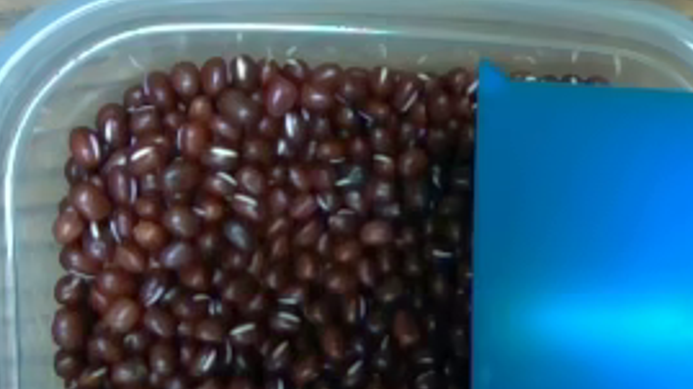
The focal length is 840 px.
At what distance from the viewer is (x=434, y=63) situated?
0.593ft

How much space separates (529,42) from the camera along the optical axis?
17.0cm

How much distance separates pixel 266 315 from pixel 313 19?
0.062 meters

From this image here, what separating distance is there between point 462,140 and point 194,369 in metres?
0.074

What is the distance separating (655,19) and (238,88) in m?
0.086

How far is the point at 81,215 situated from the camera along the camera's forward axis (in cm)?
17.6

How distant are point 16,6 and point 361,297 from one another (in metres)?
0.113

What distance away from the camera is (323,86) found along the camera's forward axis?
182 millimetres

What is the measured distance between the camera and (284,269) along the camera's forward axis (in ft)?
0.595

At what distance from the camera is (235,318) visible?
0.179m

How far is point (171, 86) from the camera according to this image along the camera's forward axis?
181mm

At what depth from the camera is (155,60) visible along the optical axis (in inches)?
6.79

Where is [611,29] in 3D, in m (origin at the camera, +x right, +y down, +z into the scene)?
(0.053, -0.033, 0.163)

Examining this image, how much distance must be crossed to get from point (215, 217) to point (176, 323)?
0.074 feet

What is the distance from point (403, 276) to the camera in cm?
18.4

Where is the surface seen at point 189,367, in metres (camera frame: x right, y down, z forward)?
(-0.031, 0.035, 0.176)

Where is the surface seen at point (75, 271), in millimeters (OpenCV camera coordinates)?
(-52, 16, 176)
